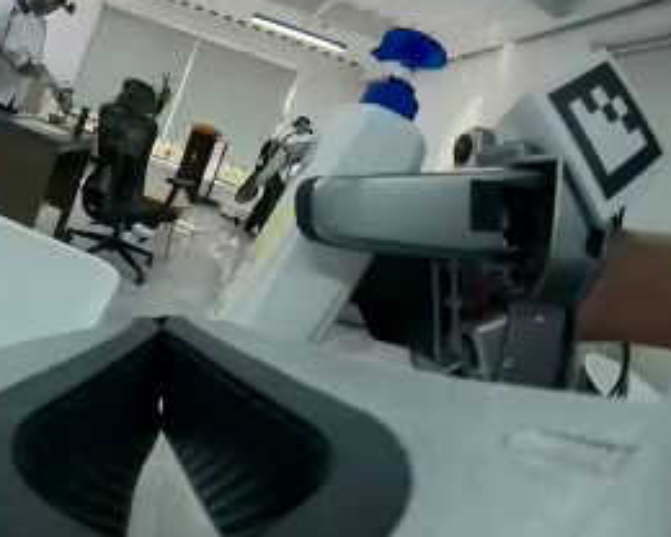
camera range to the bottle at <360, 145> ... 17 cm
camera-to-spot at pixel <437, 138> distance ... 420 cm
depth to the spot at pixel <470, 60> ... 392 cm
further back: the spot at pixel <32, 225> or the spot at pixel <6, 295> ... the spot at pixel <32, 225>
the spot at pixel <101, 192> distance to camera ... 194 cm
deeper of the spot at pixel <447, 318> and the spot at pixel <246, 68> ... the spot at pixel <246, 68>
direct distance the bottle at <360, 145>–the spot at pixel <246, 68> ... 518 cm
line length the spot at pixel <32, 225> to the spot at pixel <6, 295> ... 84 cm
